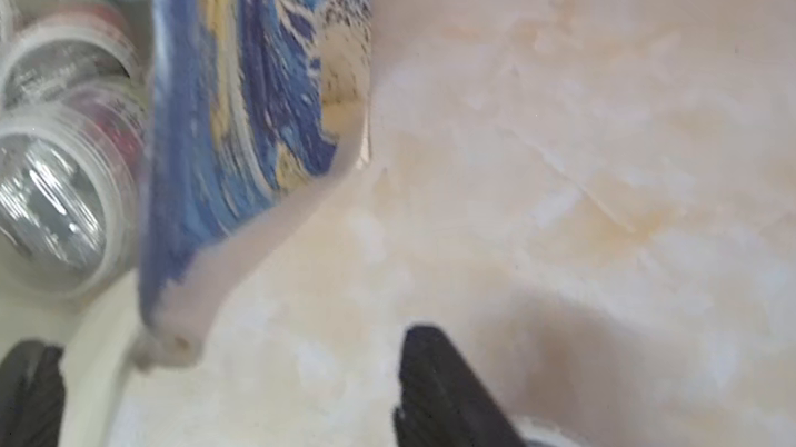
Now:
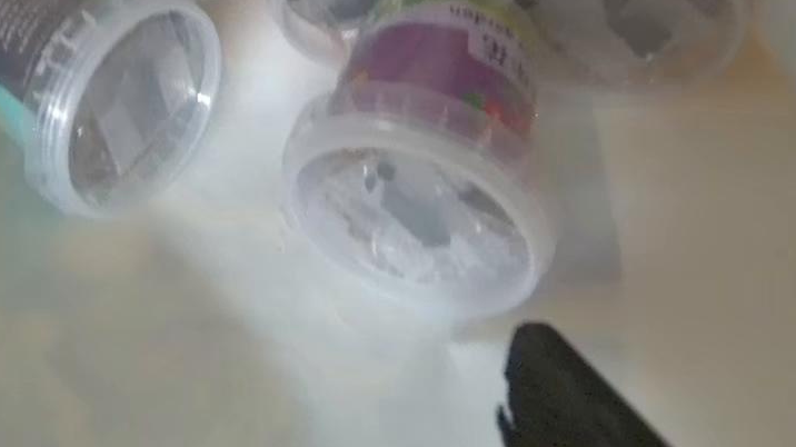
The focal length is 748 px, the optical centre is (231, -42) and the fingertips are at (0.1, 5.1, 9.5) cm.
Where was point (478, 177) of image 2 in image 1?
[86, 164]
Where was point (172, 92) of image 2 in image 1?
out of view
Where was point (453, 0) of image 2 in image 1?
[114, 89]
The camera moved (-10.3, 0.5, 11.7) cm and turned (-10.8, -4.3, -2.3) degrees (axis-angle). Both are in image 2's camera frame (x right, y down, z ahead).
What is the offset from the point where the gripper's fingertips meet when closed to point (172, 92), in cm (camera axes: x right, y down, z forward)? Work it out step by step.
Same point in image 1: out of view, so can't triangulate
Depth ≈ 23.9 cm
Right of the camera ≈ -1.9 cm
Down from the camera ≈ 4.0 cm
From the fingertips = (right, down, depth) − fingertips = (-1.9, 4.0, 23.9) − (0.1, 5.1, 9.5) = (-2.0, -1.1, 14.4) cm
Would the fingertips close on that exact spot? no
